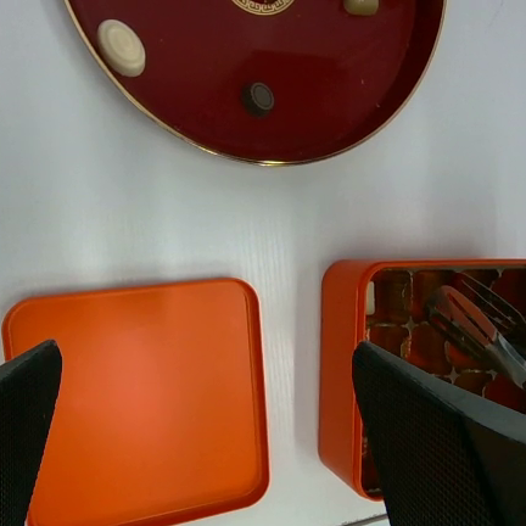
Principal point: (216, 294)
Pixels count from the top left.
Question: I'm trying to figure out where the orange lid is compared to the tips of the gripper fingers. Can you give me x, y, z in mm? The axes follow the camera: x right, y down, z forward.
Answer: [-42, 97, 216]

